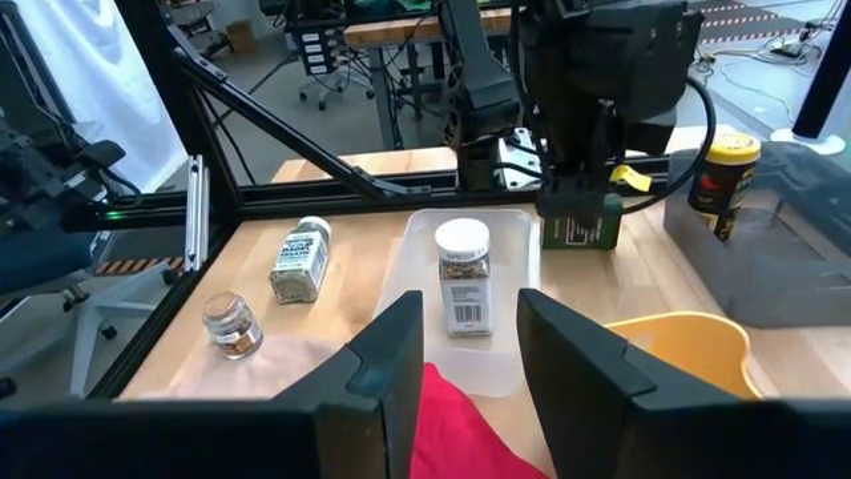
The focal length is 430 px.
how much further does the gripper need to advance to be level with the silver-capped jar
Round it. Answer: 9 inches
